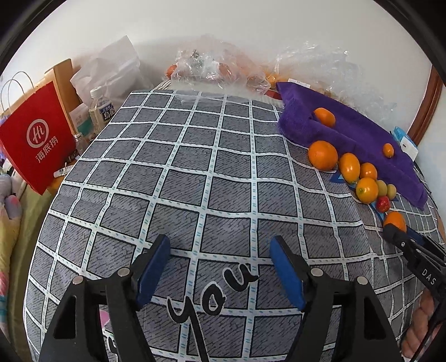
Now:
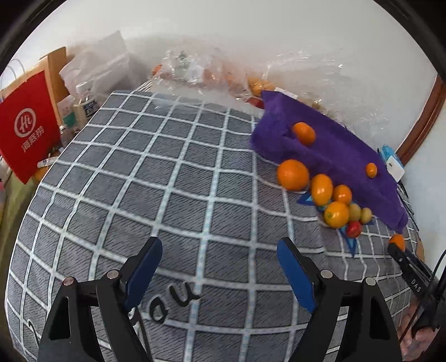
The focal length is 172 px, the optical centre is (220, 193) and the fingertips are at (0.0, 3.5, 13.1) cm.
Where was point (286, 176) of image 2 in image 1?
[317, 156]
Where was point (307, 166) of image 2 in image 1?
[335, 147]
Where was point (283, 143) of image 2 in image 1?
[311, 126]
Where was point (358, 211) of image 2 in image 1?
[385, 187]
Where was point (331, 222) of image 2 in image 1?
[363, 197]
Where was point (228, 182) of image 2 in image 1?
[266, 164]
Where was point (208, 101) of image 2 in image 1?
[229, 94]
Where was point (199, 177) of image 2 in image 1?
[237, 161]
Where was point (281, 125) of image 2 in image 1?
[305, 110]
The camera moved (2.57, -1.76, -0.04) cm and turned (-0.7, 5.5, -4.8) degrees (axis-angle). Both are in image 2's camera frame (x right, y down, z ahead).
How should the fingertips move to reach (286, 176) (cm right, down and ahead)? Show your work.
Same point in image 1: (317, 156)
Lens distortion: too large to triangulate
Depth ≈ 18.4 cm
Right of the camera ≈ 7.5 cm
Down from the camera ≈ -1.9 cm
Offset = (right, down, depth) - fingertips = (7.5, -1.9, 18.4) - (0.0, 3.5, 13.1) = (7.5, -5.4, 5.3) cm
Would closing now pinch that exact spot? no
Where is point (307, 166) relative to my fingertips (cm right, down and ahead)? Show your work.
Same point in image 1: (335, 147)
Lens distortion: too large to triangulate
Depth ≈ 20.4 cm
Right of the camera ≈ 11.4 cm
Down from the camera ≈ -3.5 cm
Offset = (right, down, depth) - fingertips = (11.4, -3.5, 20.4) - (0.0, 3.5, 13.1) = (11.4, -7.0, 7.3) cm
Would closing now pinch that exact spot? no
